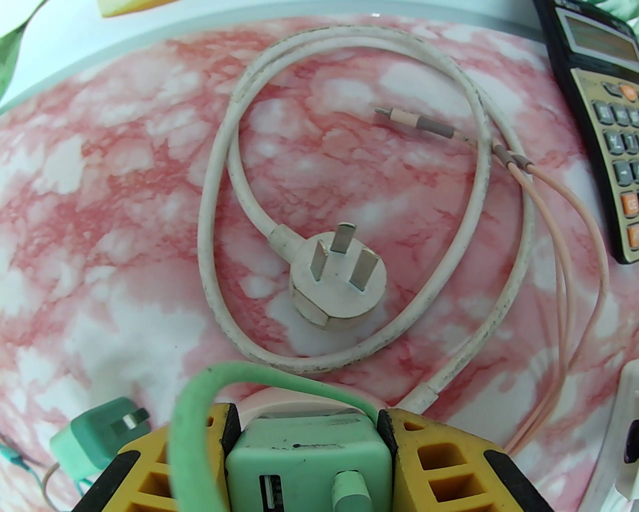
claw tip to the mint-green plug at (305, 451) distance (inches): 1.3
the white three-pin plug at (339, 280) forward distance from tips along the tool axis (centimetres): 4.2
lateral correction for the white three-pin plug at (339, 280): right
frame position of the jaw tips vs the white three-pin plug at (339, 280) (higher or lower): lower
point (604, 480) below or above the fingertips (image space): below
